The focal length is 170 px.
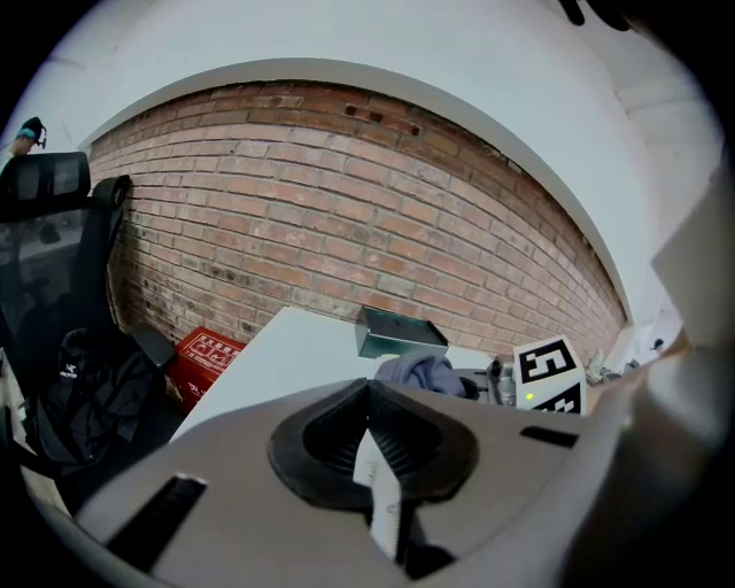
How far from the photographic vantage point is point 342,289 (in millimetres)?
528

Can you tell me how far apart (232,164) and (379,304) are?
657 millimetres

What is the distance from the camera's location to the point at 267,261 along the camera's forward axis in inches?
19.31

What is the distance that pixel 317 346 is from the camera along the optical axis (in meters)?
0.41

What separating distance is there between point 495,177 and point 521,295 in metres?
0.46

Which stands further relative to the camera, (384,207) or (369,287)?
(369,287)

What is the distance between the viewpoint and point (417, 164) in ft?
1.38

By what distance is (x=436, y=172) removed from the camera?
0.43 m

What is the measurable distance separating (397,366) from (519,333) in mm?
783

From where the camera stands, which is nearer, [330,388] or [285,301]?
[330,388]

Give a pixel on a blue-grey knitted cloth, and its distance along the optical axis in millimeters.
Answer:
[424, 373], 173 millimeters

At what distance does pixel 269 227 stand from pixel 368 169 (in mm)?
332

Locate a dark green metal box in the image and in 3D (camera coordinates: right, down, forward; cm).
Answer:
(395, 333), at (7.4, 10.3, 43.6)

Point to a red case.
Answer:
(207, 357)

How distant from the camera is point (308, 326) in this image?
47.3cm

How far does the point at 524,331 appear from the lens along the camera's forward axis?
2.035 ft

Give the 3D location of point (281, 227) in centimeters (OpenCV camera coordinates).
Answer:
(-24.9, -19.3, 46.2)

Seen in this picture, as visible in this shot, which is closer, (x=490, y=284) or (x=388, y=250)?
(x=388, y=250)

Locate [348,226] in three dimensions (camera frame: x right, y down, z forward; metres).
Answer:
(-0.052, -0.190, 0.471)

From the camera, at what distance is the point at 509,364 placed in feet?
0.48
